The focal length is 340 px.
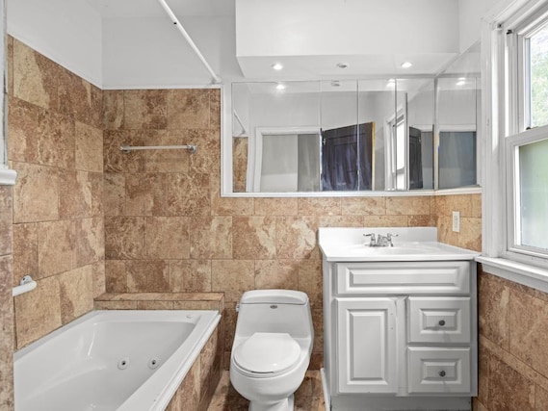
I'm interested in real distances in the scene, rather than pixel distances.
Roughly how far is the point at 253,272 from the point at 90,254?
44.2 inches

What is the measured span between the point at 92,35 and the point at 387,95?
2.11 m

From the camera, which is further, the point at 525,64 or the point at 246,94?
the point at 246,94

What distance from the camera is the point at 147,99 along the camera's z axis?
2.49 m

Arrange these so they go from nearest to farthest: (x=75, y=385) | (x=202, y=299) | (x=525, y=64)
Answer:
1. (x=525, y=64)
2. (x=75, y=385)
3. (x=202, y=299)

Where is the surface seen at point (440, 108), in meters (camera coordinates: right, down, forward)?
(1.10, -0.64, 2.23)

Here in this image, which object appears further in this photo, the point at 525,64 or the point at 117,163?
the point at 117,163

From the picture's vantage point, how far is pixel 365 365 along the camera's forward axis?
1852mm

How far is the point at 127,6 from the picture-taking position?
238 centimetres

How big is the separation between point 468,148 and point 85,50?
99.3 inches

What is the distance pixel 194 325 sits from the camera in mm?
2164

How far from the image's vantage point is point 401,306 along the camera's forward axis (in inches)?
72.9

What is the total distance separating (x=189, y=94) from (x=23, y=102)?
99 centimetres

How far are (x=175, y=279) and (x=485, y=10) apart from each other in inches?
98.8

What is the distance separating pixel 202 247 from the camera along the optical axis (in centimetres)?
249

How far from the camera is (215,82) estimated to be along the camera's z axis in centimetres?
247

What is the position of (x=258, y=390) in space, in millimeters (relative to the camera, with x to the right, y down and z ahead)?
(-73, 894, 1659)

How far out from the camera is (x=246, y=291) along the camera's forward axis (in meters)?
2.46

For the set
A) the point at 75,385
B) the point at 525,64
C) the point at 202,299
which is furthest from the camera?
the point at 202,299

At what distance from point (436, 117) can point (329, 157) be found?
757 mm

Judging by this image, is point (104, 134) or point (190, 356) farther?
point (104, 134)

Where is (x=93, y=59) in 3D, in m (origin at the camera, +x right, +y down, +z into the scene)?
(-1.25, -1.02, 2.43)

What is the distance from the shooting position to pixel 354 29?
2051 mm
